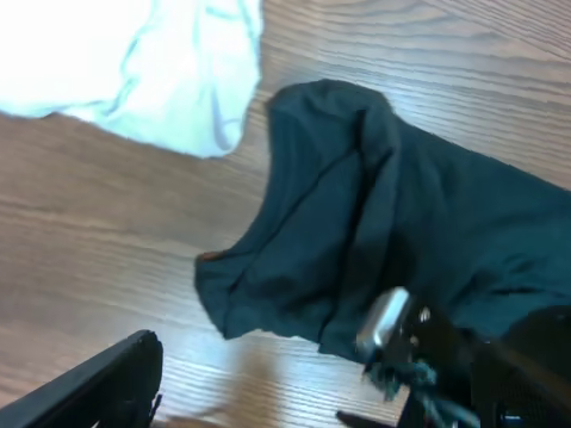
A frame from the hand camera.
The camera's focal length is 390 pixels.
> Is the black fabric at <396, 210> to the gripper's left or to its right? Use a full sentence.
Measured against the claw, the black fabric at <396, 210> lies right.
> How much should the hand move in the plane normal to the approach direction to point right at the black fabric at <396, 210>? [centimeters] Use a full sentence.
Aligning the claw with the black fabric at <396, 210> in gripper coordinates takes 7.6 cm to the right and 9.4 cm down.
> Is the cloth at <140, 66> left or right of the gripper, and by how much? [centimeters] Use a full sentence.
The horizontal offset in the image from the tool tip to the cloth at <140, 66> is 13.8 cm to the left.
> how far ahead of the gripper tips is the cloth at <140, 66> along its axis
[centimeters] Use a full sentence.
Looking down the gripper's axis, the fingertips are behind the cloth at <140, 66> by 24.3 cm.
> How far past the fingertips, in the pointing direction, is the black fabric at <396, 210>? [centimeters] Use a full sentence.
The axial distance from the jaws to the black fabric at <396, 210> is 28.1 cm.
